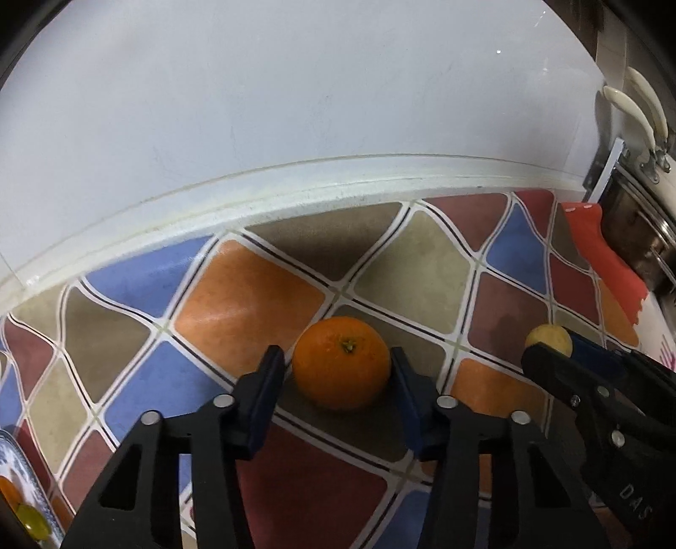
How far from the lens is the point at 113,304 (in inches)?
4.36

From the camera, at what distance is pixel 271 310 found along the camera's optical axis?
5.47 inches

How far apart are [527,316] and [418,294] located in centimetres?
8.8

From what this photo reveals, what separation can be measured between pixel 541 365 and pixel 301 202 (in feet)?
0.493

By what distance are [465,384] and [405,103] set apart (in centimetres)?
16.6

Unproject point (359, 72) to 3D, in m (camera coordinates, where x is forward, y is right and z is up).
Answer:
(0.103, 0.013, 0.115)

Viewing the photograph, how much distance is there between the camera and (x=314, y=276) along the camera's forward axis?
0.144 m

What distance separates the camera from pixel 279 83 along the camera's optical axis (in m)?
0.097

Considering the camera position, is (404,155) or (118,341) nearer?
(118,341)

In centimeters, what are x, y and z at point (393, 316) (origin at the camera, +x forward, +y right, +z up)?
(14.5, 3.3, -1.7)

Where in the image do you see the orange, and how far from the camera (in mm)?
(341,363), 94 mm

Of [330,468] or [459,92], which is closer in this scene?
[330,468]

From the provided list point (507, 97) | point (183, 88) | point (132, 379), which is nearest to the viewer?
point (183, 88)

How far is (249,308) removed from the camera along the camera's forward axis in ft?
0.446

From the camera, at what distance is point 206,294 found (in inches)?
5.02

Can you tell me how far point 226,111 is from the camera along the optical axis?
9.9 cm

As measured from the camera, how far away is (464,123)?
0.144m

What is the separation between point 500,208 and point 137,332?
0.273m

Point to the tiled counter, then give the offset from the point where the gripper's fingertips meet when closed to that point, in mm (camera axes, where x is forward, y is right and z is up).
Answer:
[249, 296], offset (4, -46, 30)
